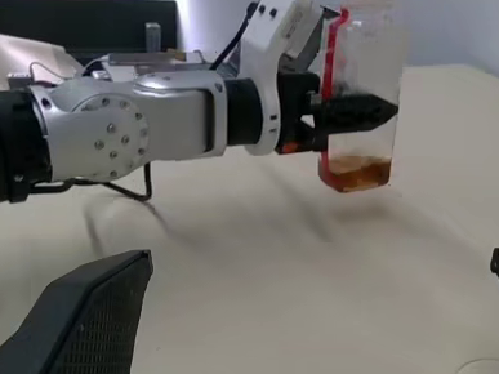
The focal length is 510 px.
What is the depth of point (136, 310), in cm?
9.4
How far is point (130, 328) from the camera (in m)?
0.091
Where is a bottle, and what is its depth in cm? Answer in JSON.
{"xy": [365, 49], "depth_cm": 36.4}
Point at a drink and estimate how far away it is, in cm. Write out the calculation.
Position in the image: (348, 173)
Edge pixels: (320, 174), (390, 174)
Size in the image = 390 - 320 = 70 px
True size ≈ 6.1 cm
Depth = focal length · true size / size in the image = 510 · 6.1 / 70 = 44.4 cm
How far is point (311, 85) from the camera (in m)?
0.368
